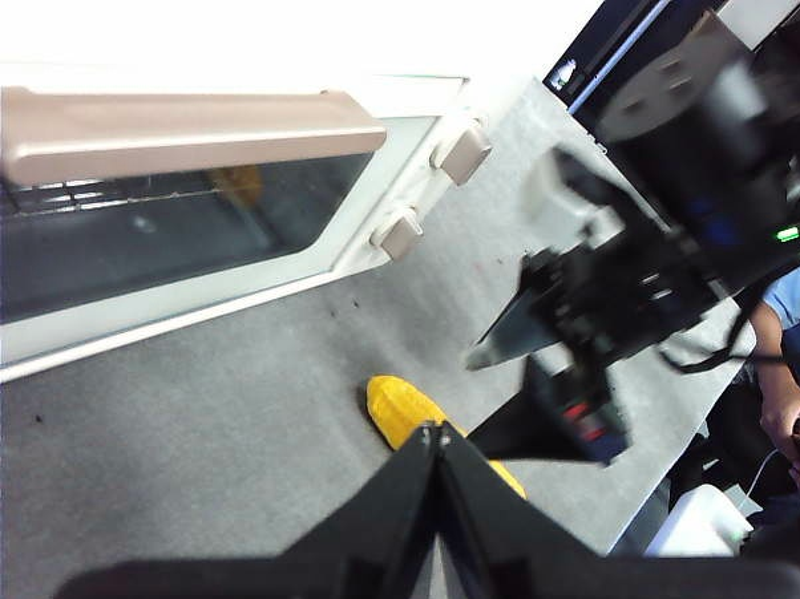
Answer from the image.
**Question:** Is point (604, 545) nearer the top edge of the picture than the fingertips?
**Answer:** no

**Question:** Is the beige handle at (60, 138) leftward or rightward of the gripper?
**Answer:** left

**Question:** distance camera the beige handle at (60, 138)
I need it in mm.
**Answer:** 147

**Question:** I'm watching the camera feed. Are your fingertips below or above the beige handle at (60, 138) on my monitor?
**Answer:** below

